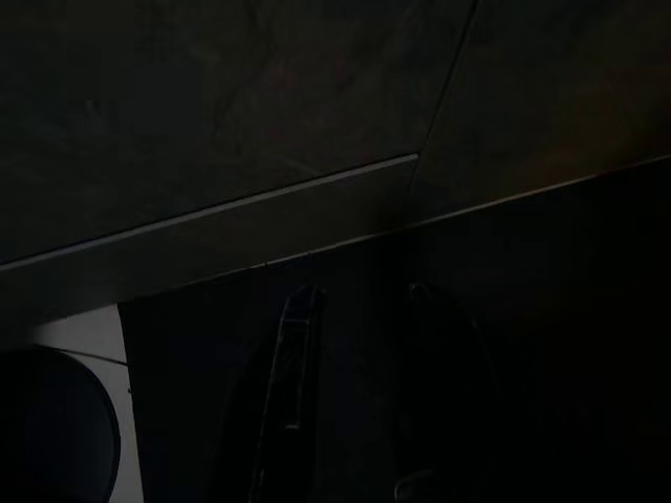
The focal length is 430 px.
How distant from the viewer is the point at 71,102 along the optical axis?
219 mm

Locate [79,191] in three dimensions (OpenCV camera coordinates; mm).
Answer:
(-185, -40, 302)

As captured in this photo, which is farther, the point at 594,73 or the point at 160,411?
the point at 160,411

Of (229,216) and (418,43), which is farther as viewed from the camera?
(229,216)

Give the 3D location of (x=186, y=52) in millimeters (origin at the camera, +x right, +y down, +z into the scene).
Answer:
(-75, -95, 208)

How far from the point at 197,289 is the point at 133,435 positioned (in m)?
0.23

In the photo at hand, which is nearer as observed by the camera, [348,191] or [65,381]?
[348,191]

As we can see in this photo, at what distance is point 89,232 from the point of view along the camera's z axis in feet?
1.22

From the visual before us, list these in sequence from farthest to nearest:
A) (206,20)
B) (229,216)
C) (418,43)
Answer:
(229,216)
(418,43)
(206,20)

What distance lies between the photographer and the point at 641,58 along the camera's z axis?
334 millimetres

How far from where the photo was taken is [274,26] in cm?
20.8

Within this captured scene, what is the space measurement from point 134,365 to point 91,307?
0.366ft

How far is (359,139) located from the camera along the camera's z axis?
1.114ft

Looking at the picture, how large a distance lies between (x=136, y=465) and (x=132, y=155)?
0.54 m

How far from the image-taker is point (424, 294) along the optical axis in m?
0.09

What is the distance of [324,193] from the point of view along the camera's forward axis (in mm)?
428

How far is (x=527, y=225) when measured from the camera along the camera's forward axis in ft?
2.23

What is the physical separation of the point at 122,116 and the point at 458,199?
1.466ft

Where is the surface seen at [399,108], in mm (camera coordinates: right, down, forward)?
(45, -101, 310)

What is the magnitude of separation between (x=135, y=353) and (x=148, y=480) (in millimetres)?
185

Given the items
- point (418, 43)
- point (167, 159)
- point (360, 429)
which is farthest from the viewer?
point (360, 429)

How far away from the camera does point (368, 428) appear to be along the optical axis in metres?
0.63

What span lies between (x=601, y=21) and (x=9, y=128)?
1.170 ft
